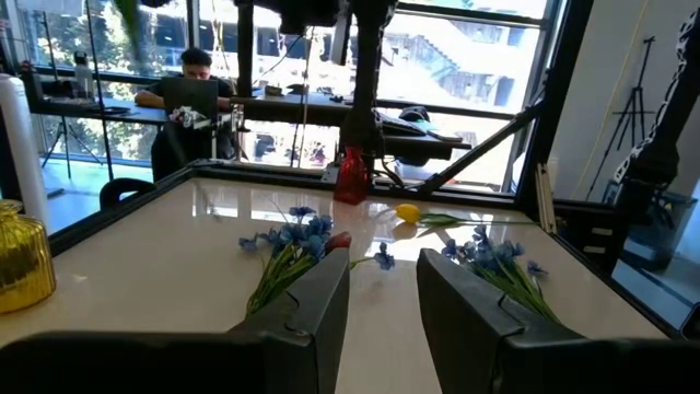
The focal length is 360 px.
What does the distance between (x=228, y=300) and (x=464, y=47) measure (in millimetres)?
3464

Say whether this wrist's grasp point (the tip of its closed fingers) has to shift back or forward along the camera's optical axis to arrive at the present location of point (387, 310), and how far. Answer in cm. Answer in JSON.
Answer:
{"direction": "forward", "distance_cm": 27.9}

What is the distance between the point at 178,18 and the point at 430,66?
2.239 metres

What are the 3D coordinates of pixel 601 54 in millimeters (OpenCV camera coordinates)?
(2093, -1237, 2960)

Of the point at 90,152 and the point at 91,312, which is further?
the point at 90,152

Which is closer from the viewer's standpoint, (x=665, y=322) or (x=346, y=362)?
(x=346, y=362)

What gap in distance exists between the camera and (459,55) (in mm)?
3286

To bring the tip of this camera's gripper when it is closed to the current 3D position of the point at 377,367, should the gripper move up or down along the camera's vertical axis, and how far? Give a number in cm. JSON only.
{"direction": "down", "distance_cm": 12.7}

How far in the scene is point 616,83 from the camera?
116.68 inches

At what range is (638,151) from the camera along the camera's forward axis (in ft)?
2.433

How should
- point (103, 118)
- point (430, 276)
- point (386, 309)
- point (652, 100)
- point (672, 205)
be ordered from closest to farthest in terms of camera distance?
point (430, 276) → point (386, 309) → point (103, 118) → point (672, 205) → point (652, 100)

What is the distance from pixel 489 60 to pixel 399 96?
2.888 feet

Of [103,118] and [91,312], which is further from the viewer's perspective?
[103,118]

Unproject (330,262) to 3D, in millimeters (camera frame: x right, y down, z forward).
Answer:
(-6, 16, 92)

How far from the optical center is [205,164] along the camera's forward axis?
80.8cm

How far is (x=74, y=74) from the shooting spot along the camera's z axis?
224.0cm

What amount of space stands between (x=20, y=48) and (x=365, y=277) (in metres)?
4.091

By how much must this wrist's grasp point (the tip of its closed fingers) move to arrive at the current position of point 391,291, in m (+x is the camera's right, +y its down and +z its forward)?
(0.035, 0.090, 0.315)

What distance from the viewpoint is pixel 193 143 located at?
7.281ft

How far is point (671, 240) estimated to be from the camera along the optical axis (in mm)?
2558

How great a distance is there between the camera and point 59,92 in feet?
6.941

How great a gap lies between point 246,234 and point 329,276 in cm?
47.1

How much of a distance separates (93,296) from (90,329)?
2.21 inches

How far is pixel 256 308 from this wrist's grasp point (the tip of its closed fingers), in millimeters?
285

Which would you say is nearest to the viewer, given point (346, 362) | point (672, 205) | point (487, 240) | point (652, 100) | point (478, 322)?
point (478, 322)

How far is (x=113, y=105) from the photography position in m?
2.171

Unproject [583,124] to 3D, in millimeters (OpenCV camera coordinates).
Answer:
(2047, -679, 3121)
